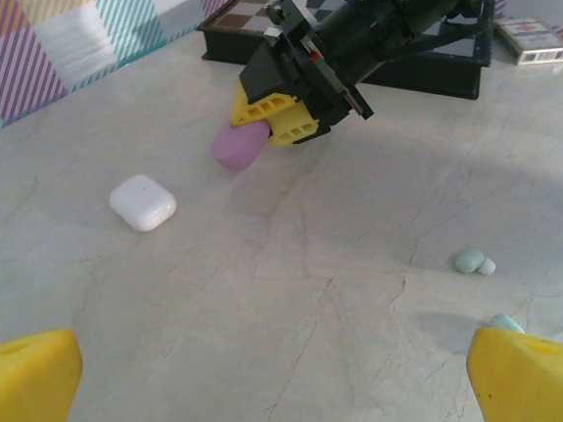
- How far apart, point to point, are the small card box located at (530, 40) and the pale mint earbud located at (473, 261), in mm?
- Roughly 357 mm
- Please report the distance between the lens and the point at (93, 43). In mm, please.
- Roughly 517 mm
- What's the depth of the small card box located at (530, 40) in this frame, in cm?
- Roughly 47.8 cm
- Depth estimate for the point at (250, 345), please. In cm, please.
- Roughly 26.2 cm
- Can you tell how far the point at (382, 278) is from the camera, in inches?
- Roughly 11.5 in
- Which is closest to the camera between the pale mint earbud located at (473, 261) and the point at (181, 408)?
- The point at (181, 408)
